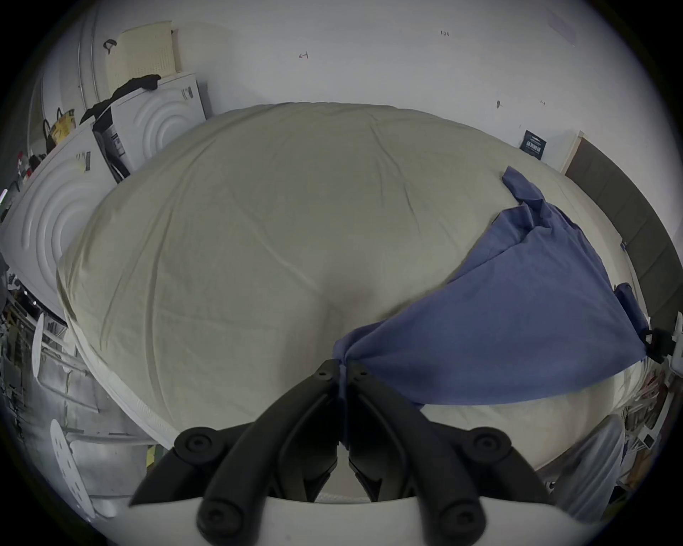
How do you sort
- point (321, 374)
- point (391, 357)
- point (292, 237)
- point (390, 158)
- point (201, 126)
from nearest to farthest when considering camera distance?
point (321, 374) → point (391, 357) → point (292, 237) → point (390, 158) → point (201, 126)

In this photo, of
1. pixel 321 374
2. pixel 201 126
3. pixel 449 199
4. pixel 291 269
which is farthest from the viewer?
pixel 201 126

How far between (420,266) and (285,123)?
567 mm

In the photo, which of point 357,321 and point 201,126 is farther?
point 201,126

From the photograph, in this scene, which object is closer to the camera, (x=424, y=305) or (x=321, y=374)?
(x=321, y=374)

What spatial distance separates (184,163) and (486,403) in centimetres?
68.9

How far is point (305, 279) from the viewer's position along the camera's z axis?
180 mm

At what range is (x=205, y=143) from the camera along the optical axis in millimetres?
424

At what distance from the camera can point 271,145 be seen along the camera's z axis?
14.33 inches

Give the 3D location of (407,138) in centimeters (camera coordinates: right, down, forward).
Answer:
(15.5, -32.2, 39.6)

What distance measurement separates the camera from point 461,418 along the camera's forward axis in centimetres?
11.8

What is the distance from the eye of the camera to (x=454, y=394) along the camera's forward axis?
120 millimetres

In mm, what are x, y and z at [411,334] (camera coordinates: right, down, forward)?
(53, 46, 143)

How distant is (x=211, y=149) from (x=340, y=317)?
0.540 metres

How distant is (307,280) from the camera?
0.180 meters

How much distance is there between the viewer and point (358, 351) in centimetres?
12.6

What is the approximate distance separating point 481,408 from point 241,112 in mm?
1195

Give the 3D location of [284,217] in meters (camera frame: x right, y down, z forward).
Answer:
(-0.068, -0.066, 0.227)

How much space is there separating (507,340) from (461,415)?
8.4 cm

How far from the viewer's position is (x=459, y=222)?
0.232 meters

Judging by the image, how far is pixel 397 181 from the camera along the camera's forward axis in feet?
0.904

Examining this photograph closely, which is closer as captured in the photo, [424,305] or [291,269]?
[424,305]

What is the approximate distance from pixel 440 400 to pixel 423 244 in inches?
6.12
